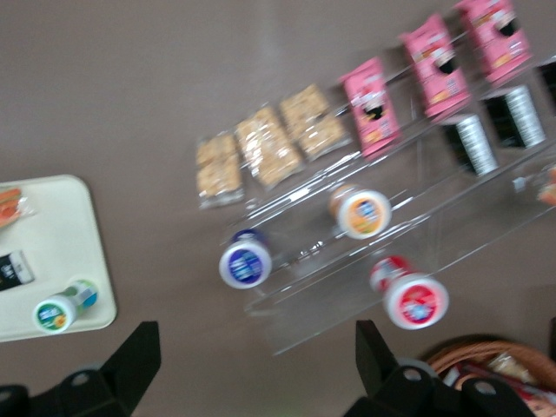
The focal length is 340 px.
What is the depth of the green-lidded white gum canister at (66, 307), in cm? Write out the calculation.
True size ≈ 4.8 cm
Edges: (58, 293), (74, 320)
Size in the image = √((74 − 58)² + (320 − 293)²) = 31 px
Distance = focal length × true size ÷ size in the image = 340 × 4.8 ÷ 31 = 52.6 cm
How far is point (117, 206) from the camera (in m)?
0.547
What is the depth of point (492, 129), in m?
0.471
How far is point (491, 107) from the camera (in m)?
0.425
